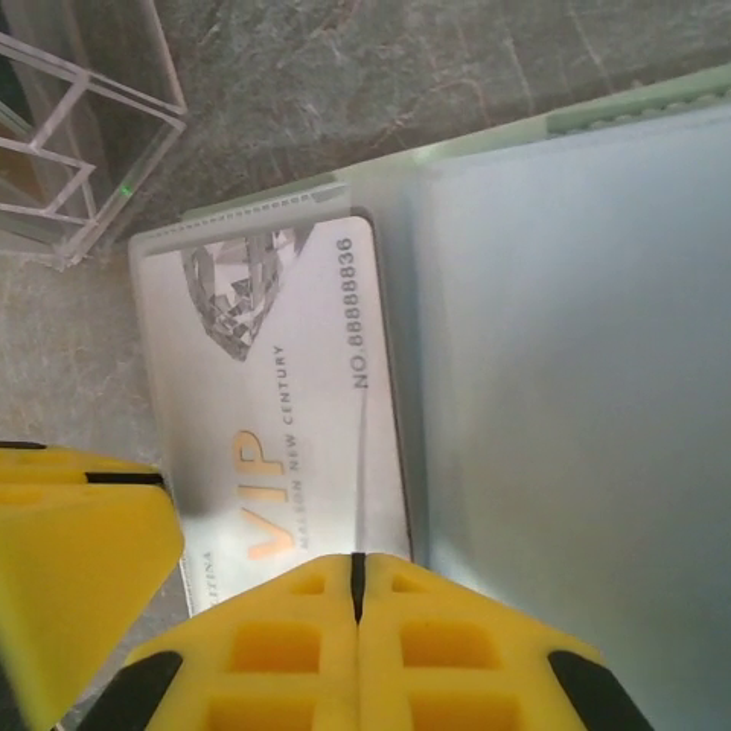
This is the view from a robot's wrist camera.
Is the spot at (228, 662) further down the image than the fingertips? Yes.
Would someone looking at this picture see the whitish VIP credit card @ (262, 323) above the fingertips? Yes.
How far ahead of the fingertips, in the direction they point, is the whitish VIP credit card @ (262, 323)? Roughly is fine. Around 3 cm to go.
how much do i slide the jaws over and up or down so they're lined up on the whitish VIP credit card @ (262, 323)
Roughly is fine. That's 2 cm left and 3 cm up.
